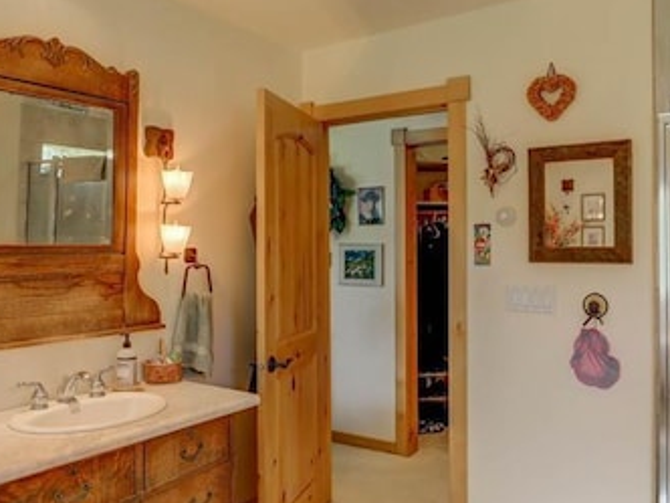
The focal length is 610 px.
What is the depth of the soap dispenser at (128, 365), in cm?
243.4
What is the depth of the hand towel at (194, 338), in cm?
272.5
